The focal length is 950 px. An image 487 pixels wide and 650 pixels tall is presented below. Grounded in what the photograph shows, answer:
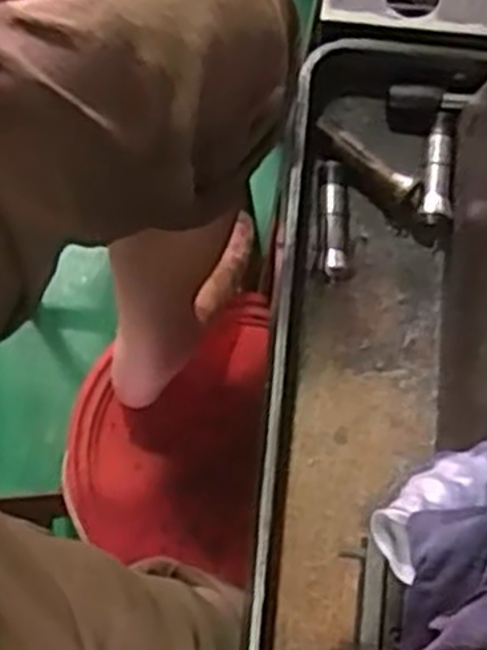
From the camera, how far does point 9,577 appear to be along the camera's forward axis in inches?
18.13

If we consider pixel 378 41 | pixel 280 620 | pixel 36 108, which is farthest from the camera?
pixel 378 41

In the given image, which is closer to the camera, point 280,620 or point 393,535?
point 393,535

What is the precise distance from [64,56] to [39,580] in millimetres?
266

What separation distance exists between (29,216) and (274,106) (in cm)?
16.4

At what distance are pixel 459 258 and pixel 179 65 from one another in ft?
0.699

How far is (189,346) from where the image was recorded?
0.821 meters

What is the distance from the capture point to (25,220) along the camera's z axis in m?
0.488

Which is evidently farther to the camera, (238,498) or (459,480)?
(238,498)

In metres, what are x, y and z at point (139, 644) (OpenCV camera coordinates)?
(-0.060, 0.184, 0.530)

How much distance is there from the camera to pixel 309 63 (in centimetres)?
61.8

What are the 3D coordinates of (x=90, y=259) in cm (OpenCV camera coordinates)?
(-21.3, -9.0, 132.1)

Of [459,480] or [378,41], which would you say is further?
[378,41]

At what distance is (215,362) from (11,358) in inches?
19.01

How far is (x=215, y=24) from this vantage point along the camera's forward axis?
50.8 centimetres

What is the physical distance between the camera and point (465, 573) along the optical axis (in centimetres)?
33.5

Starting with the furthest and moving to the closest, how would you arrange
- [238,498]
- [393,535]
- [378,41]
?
[238,498]
[378,41]
[393,535]

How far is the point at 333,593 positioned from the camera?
1.812 ft

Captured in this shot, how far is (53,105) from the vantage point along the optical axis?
47.9 cm

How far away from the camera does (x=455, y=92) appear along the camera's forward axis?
0.626 m

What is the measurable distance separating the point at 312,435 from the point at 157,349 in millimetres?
247

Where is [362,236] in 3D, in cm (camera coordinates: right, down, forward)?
(7.6, -5.6, 61.8)

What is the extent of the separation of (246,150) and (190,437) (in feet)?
1.291
